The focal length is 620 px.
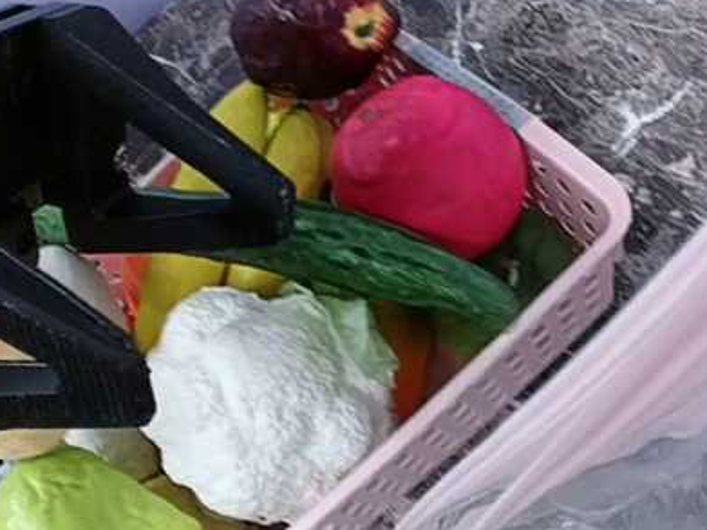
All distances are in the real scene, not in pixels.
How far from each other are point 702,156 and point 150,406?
1.005 ft

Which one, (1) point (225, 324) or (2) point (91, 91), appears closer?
(2) point (91, 91)

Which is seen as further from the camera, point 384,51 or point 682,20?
point 682,20

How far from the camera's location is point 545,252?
250 mm

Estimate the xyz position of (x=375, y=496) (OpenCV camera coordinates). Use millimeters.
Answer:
(8, 93, 237)

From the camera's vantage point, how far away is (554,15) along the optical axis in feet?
1.231

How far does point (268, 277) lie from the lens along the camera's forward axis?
9.40 inches

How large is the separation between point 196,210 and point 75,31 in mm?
52

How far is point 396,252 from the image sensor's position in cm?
20.7

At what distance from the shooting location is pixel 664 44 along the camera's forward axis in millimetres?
332

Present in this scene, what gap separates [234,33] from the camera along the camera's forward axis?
27.7 centimetres

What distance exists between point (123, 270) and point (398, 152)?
15.3 centimetres

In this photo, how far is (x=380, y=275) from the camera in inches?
8.19

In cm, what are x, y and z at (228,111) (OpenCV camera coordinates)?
(-5.8, -7.0, 27.5)

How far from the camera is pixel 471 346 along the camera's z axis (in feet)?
0.763

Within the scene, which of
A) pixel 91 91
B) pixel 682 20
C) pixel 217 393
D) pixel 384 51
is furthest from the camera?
pixel 682 20

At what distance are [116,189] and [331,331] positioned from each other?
0.304 feet

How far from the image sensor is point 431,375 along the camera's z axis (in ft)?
0.804

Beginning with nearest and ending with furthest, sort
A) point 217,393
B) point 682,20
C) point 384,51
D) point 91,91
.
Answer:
point 91,91
point 217,393
point 384,51
point 682,20

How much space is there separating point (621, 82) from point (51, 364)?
34.1 centimetres

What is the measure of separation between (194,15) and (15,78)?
470 mm

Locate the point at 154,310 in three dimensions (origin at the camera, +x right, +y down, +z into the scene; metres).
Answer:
(-0.088, 0.019, 0.265)

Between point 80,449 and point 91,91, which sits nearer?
point 91,91
